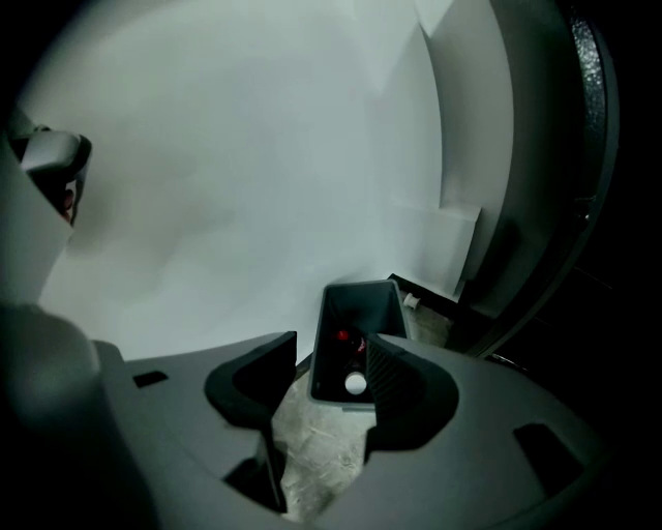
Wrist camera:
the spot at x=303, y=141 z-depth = 24.1cm
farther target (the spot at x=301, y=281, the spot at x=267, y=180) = the spot at x=301, y=281
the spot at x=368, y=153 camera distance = 34.0cm
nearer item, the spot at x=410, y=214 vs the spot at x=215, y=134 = the spot at x=215, y=134
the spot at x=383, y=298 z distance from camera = 38.2cm
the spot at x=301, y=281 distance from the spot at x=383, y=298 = 21.0cm
